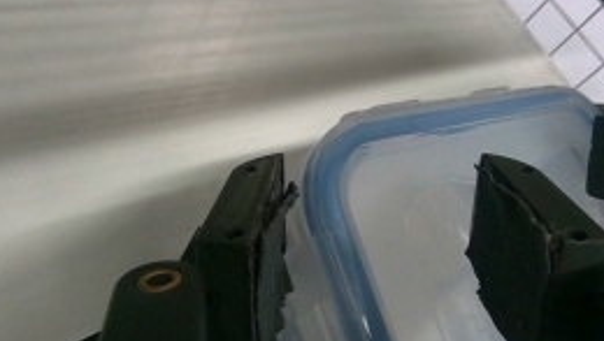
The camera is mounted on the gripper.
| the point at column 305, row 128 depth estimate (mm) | 184 |
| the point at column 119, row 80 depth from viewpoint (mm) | 162 |
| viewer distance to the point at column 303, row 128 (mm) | 183 |
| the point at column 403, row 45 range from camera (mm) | 237 |
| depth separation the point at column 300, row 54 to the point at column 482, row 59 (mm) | 58 |
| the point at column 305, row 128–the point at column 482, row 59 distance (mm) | 128 |
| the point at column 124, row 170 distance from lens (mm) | 147 |
